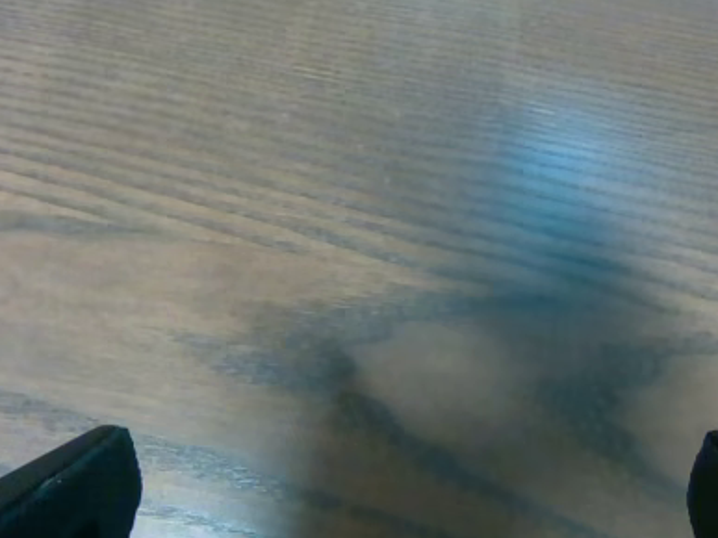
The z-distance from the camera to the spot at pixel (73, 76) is 24.8 cm.
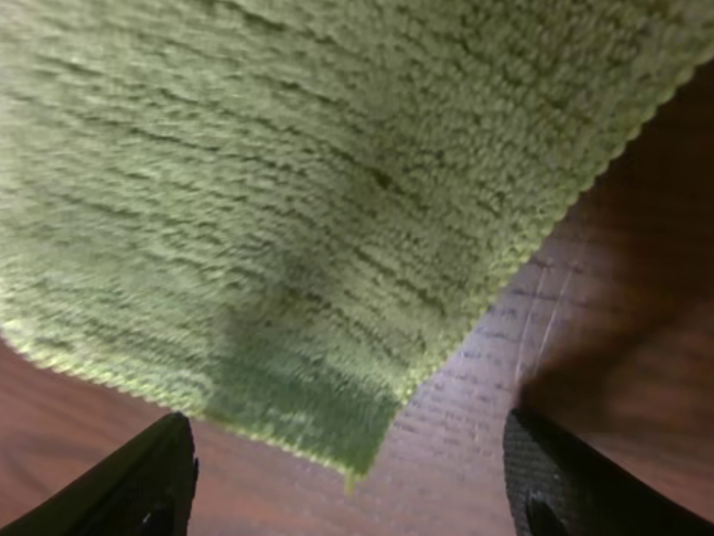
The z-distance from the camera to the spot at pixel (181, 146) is 8.2 cm.
